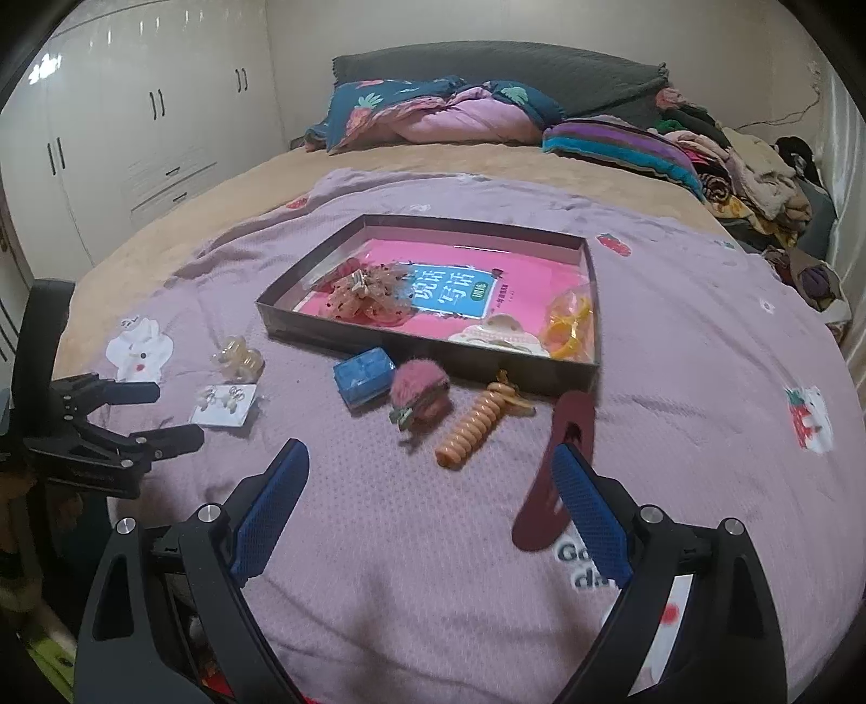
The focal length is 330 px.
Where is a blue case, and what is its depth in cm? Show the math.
Pixel: (362, 377)
Edge pixels: (338, 390), (393, 363)
Size in the image = √((393 - 338)² + (390 - 363)²) = 61 px
Actual size ≈ 4.4 cm
Distance from the camera = focal length · actual size / size in the image = 330 · 4.4 / 61 = 23.8 cm
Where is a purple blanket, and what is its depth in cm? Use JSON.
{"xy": [395, 587], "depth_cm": 15.0}
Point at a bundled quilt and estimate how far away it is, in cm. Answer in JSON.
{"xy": [446, 108], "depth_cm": 108.3}
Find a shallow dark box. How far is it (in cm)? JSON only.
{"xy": [536, 375], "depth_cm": 22.7}
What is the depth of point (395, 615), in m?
0.14
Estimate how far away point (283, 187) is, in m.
0.83
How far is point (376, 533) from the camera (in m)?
0.17
